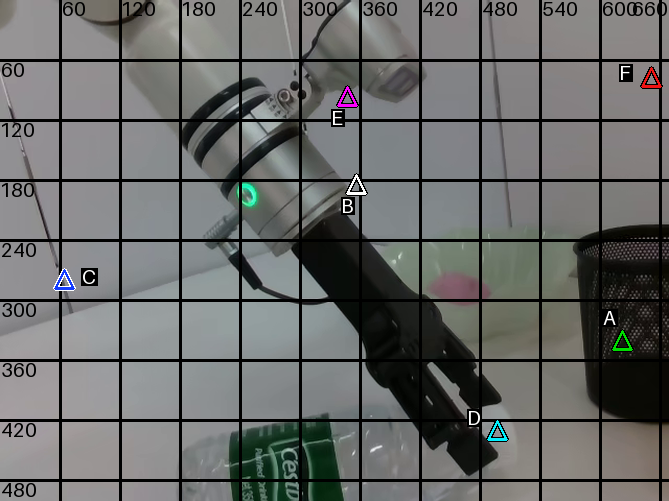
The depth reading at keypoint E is 0.90 m.
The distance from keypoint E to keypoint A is 0.60 m.
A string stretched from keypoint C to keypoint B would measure 0.43 m.
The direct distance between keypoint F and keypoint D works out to 0.37 m.
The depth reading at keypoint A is 0.38 m.
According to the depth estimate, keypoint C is 0.87 m from the camera.
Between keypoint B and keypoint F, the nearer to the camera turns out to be keypoint F.
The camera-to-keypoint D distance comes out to 0.35 m.
